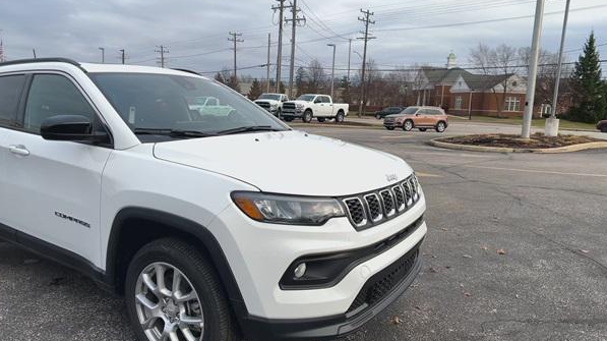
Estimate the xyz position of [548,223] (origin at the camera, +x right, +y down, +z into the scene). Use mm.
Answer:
(3211, 694, 6223)

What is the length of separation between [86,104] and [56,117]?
0.32m

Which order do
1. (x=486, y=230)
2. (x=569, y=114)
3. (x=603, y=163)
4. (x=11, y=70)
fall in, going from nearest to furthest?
(x=11, y=70)
(x=486, y=230)
(x=603, y=163)
(x=569, y=114)

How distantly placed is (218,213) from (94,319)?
164cm

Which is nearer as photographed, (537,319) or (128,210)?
(128,210)

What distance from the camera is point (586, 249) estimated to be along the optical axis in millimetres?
5152

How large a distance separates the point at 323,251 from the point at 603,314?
263 cm

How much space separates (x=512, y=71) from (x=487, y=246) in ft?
258

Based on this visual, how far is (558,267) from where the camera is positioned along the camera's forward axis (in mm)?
4605

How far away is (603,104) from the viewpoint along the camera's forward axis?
6408 cm

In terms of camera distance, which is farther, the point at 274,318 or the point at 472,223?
the point at 472,223

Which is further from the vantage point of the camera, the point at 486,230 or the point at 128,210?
the point at 486,230

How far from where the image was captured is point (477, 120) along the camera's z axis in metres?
65.9

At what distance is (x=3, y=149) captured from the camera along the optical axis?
3578 mm

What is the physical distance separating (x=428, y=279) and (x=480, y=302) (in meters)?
0.54

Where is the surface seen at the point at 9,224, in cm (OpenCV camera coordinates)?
(-224, 41, 359)

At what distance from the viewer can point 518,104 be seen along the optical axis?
7947cm

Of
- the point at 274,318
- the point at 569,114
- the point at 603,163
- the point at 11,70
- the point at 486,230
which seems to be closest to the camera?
the point at 274,318

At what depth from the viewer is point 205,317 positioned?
8.16ft

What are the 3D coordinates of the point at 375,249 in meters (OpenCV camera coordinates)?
(0.39, 0.43, 2.59)

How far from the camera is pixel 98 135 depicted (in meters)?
2.95

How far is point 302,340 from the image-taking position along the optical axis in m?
2.36

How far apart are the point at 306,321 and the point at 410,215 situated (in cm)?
103
